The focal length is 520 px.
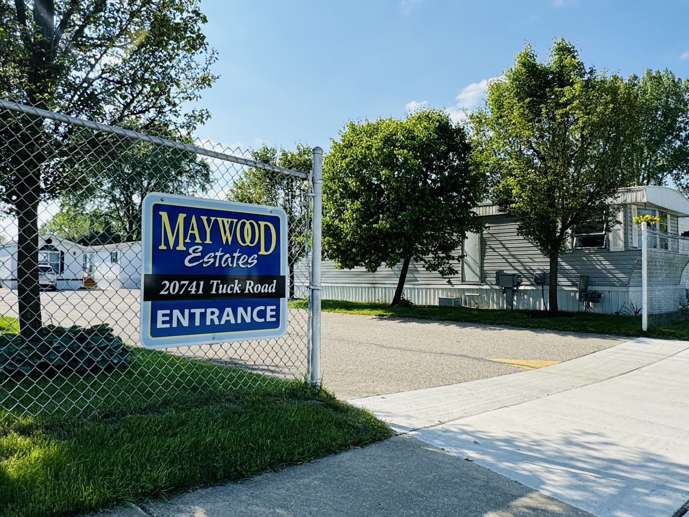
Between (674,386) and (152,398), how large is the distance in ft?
18.9

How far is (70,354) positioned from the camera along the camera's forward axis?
4.80 metres

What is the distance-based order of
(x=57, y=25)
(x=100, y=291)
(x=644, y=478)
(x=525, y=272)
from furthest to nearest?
(x=525, y=272) → (x=57, y=25) → (x=100, y=291) → (x=644, y=478)

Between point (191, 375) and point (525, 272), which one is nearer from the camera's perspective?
point (191, 375)

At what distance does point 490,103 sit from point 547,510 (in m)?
14.4

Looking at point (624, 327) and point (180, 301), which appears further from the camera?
point (624, 327)

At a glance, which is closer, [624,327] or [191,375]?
[191,375]

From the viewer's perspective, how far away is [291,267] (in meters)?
7.42

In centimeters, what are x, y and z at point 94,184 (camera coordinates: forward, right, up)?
(441, -213, 63)

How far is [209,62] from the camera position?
6.85 meters

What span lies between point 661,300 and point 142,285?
44.1ft

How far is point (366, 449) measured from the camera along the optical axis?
360cm

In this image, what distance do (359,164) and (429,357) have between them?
9.96m

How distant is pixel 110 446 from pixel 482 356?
6.21 m

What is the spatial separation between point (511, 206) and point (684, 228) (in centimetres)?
883

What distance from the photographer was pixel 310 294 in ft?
14.4

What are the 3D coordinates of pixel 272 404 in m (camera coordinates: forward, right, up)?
(4.07, -0.57, -1.14)

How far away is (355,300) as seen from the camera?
2179cm

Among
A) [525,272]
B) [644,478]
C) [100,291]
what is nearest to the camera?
[644,478]

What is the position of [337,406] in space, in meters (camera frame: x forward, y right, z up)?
(4.31, -0.06, -1.23)

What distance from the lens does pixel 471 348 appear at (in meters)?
8.95

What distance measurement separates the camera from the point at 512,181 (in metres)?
14.3

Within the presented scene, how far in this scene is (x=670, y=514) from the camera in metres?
2.81
